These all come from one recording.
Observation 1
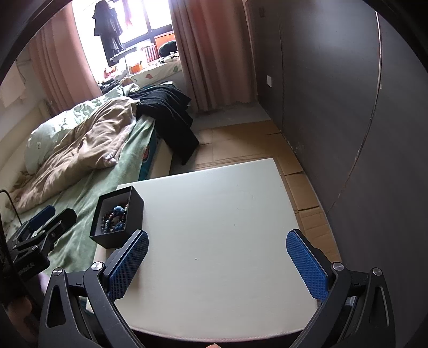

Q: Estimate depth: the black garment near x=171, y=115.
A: 92.6 cm.
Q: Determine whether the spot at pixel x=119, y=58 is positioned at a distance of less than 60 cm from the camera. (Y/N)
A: N.
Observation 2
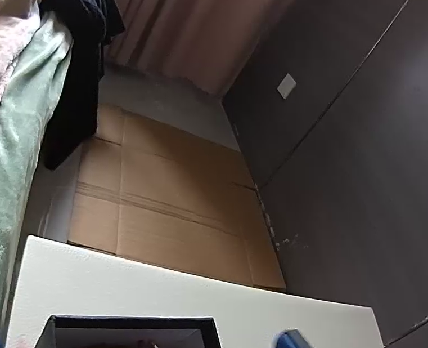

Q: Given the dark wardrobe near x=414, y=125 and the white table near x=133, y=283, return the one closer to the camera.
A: The white table.
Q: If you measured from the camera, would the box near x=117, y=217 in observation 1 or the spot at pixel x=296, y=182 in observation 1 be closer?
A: The box near x=117, y=217 in observation 1.
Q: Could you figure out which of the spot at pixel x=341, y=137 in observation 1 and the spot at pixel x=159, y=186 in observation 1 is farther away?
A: The spot at pixel x=341, y=137 in observation 1.
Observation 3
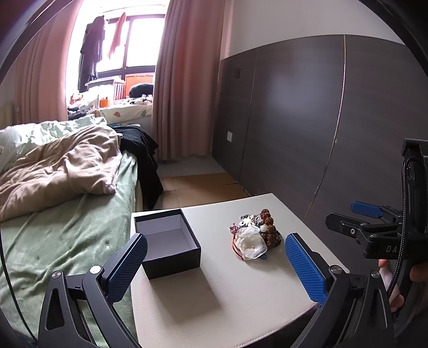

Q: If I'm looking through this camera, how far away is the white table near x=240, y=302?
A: 22.6 cm.
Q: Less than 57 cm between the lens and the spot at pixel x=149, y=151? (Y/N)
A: N.
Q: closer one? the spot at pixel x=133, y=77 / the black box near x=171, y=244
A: The black box near x=171, y=244.
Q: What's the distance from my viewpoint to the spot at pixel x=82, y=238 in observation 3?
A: 27.8 cm.
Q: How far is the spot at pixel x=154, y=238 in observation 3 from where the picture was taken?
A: 33.0 cm.
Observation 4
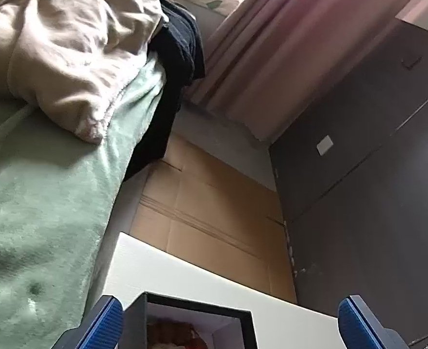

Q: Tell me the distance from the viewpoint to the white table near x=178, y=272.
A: 30.4 cm.
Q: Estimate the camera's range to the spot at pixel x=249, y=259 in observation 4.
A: 107.2 cm.
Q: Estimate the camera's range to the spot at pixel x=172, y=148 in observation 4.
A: 129.0 cm.
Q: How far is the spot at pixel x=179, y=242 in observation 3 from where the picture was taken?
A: 33.1 cm.
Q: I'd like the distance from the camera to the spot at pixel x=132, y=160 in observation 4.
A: 98.9 cm.
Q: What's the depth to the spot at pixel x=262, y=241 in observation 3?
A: 32.3 cm.
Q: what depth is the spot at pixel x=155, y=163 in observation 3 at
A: 127.4 cm.
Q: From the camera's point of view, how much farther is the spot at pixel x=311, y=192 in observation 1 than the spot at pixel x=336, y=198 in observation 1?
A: 20.9 cm.
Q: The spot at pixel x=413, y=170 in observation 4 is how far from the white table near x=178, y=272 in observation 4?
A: 93.1 cm.
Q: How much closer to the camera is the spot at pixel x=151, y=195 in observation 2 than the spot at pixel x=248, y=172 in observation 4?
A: 50.2 cm.
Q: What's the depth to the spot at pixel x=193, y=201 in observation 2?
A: 111.2 cm.
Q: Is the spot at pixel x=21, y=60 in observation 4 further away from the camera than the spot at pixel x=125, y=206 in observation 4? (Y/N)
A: N.
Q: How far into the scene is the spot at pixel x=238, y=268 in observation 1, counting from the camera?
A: 23.8 cm.
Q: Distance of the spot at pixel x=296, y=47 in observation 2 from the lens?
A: 137.3 cm.
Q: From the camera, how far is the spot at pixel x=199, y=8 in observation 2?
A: 141.3 cm.
